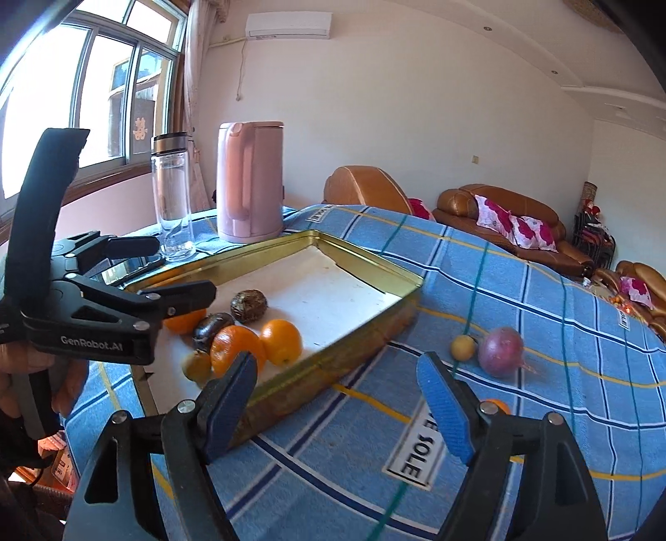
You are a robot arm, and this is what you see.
The purple fruit located at [499, 352] is how far from the camera? Answer: 196 mm
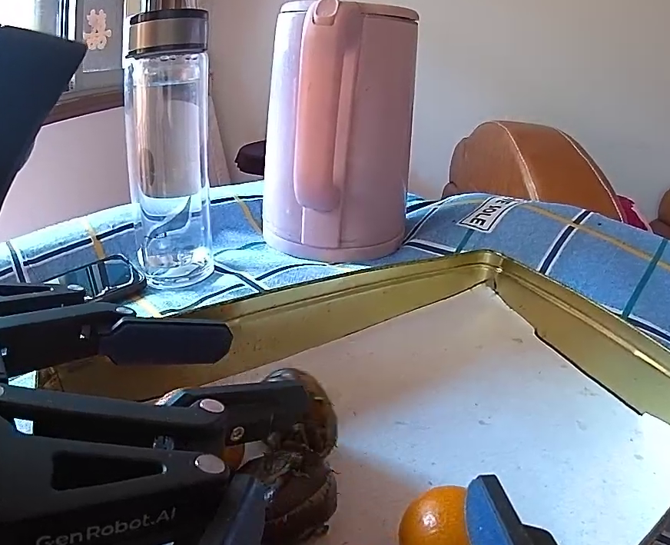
The point at [403, 353] is how far from the camera? Answer: 265 mm
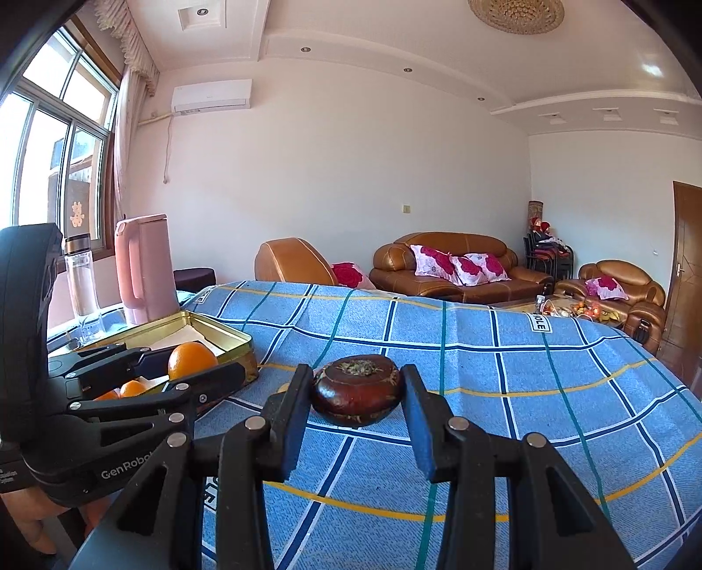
The dark brown round fruit located at [357, 390] is how far from the camera? Answer: 97 mm
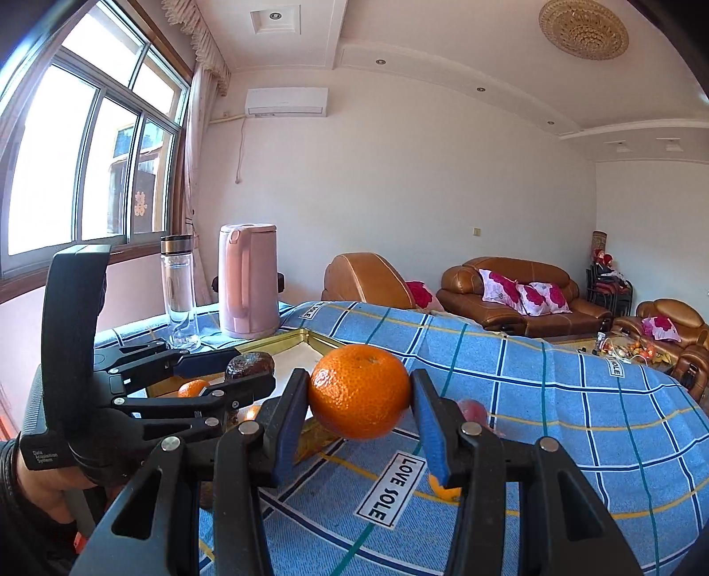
The point at [380, 361] is how far from the camera? Answer: 110 mm
